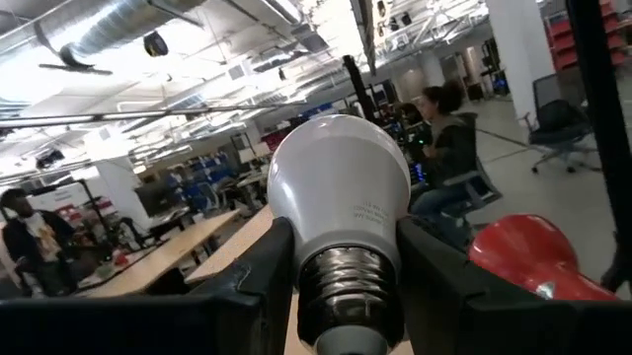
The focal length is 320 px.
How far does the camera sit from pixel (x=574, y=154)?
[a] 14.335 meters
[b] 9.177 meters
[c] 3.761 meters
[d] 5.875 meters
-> [c]
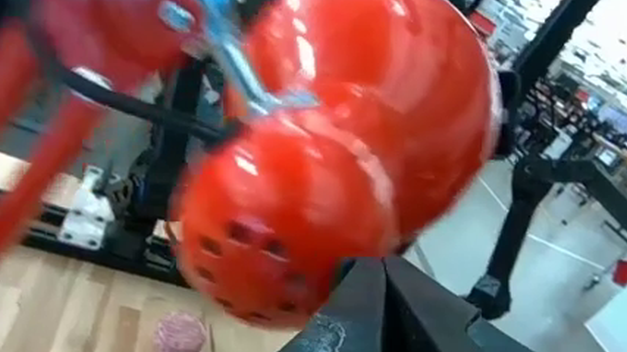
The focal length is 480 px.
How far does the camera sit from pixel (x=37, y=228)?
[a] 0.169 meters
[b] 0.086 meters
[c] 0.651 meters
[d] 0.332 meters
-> [c]
